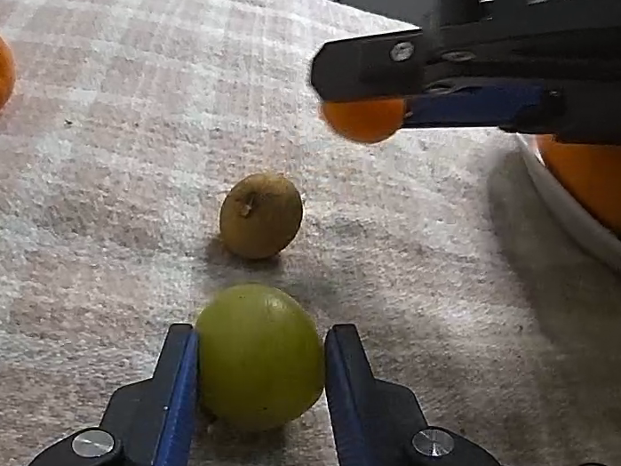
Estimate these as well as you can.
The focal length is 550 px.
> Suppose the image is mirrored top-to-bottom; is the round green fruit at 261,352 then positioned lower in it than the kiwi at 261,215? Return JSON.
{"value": "no"}
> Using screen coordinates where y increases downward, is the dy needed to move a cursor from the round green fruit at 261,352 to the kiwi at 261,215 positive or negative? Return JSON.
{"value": "negative"}
